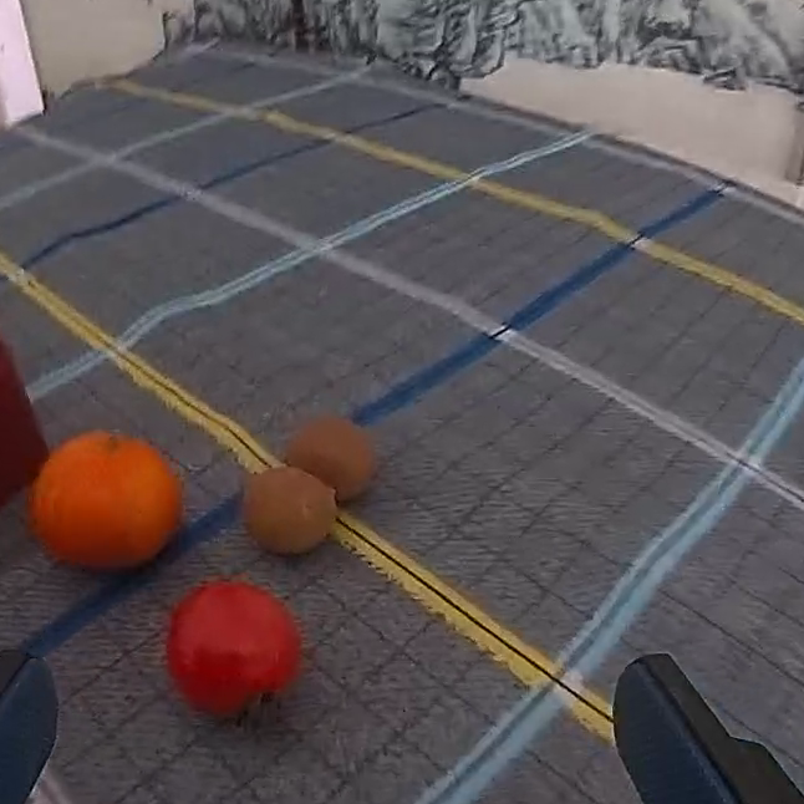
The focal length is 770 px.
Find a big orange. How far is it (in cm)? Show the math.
Pixel: (106, 502)
Opposite edges: (105, 432), (105, 571)
Size in the image = 571 − 432 = 139 px
Actual size ≈ 3.8 cm
Distance = focal length × actual size ÷ size in the image = 770 × 3.8 ÷ 139 = 21.1 cm
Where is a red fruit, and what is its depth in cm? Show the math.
Pixel: (233, 645)
Opposite edges: (164, 648), (301, 648)
Size in the image = 301 − 164 = 137 px
Actual size ≈ 3.1 cm
Distance = focal length × actual size ÷ size in the image = 770 × 3.1 ÷ 137 = 17.4 cm
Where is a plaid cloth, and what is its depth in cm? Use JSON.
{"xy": [579, 375], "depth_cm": 26.6}
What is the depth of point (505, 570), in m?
0.204
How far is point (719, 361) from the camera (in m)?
0.268
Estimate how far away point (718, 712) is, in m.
0.164
